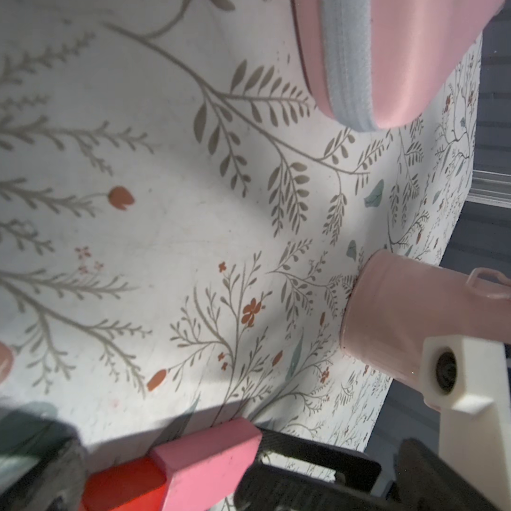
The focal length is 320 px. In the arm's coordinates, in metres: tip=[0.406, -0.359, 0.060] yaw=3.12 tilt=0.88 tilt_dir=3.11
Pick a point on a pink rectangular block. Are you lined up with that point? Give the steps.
Pink rectangular block: at (203, 462)
Spot straight below the gripper: (166, 392)
Offset right in the picture ≈ 0.004 m
Offset up in the picture ≈ -0.029 m
Picture right, in the arm's axes = (cos(yaw), sin(yaw)) = (cos(3.12), sin(3.12)) = (-1.000, 0.022)
Picture up, in the arm's axes = (-sin(yaw), cos(yaw)) = (-0.022, -1.000)
Move = offset right * picture right + offset up * picture up = 0.004 * (-1.000, 0.022) + (-0.029) * (-0.022, -1.000) = (-0.003, 0.029) m
Goal = tip + move = (0.406, -0.359) + (-0.003, 0.029) = (0.403, -0.330) m
Distance to move = sqrt((-0.003)^2 + 0.029^2) = 0.029 m
Lined up (within 0.02 m)? 0.029 >= 0.02, so no
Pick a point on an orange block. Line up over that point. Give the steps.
Orange block: at (122, 499)
Spot straight below the gripper: (166, 392)
Offset right in the picture ≈ -0.027 m
Offset up in the picture ≈ -0.015 m
Picture right, in the arm's axes = (cos(yaw), sin(yaw)) = (cos(3.12), sin(3.12)) = (-1.000, 0.022)
Picture up, in the arm's axes = (-sin(yaw), cos(yaw)) = (-0.022, -1.000)
Move = offset right * picture right + offset up * picture up = -0.027 * (-1.000, 0.022) + (-0.015) * (-0.022, -1.000) = (0.027, 0.014) m
Goal = tip + move = (0.406, -0.359) + (0.027, 0.014) = (0.433, -0.345) m
Distance to move = sqrt(0.027^2 + 0.014^2) = 0.030 m
Lined up already (within 0.02 m)? 0.030 >= 0.02, so no
